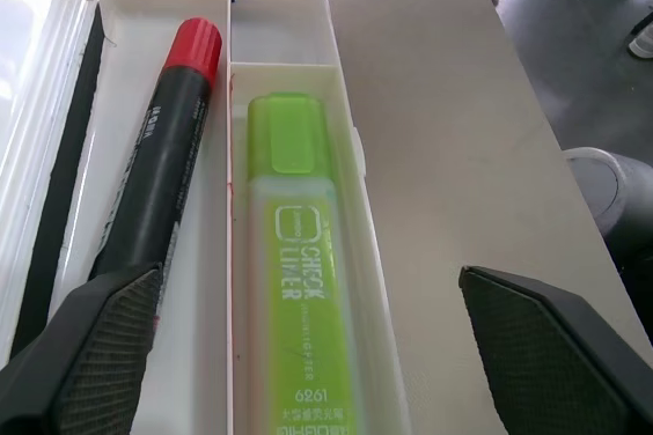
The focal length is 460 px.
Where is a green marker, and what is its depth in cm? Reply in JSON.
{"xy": [307, 421], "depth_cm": 10.4}
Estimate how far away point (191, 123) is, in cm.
14.5
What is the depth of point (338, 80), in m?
0.161
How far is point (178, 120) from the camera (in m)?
0.143
